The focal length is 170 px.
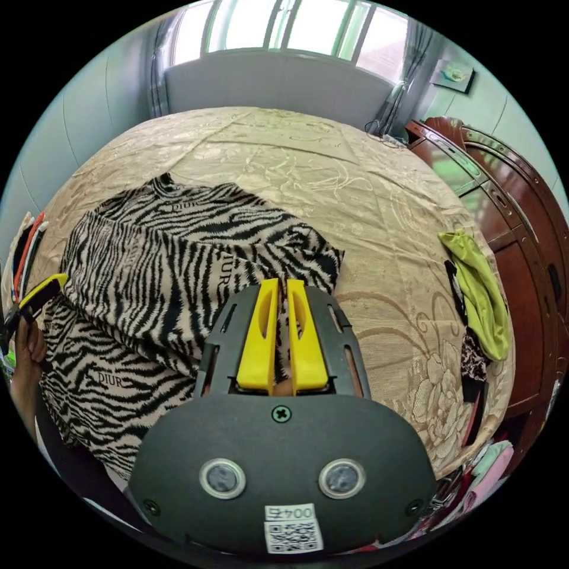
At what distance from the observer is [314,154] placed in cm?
48.0

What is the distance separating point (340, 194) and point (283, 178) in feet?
0.526

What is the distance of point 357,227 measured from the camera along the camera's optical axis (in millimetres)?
352

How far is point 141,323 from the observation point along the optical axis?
0.606 ft

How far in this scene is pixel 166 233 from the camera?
10.27 inches

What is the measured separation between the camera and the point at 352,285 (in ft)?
0.922

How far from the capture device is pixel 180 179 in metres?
0.334

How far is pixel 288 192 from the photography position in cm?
36.0

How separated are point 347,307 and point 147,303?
0.321m

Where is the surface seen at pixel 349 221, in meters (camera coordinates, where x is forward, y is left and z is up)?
(0.354, -0.147, 0.156)

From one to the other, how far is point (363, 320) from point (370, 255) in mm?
146

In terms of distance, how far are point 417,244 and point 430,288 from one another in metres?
0.146

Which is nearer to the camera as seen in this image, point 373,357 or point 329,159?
point 373,357

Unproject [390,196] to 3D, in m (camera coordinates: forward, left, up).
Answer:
(0.460, -0.363, 0.319)

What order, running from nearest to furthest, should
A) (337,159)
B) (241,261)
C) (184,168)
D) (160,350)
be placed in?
(160,350)
(241,261)
(184,168)
(337,159)

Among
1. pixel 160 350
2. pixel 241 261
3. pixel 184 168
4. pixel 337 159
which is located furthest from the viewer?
pixel 337 159

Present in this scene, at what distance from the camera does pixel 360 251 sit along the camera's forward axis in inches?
12.54

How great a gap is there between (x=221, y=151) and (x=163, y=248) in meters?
0.420

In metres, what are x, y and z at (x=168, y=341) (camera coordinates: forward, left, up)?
(0.180, 0.156, -0.071)

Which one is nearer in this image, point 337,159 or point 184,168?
point 184,168

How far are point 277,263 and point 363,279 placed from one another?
0.537 ft

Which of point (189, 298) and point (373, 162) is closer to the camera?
point (189, 298)

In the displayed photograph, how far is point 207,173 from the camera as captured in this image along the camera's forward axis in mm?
355
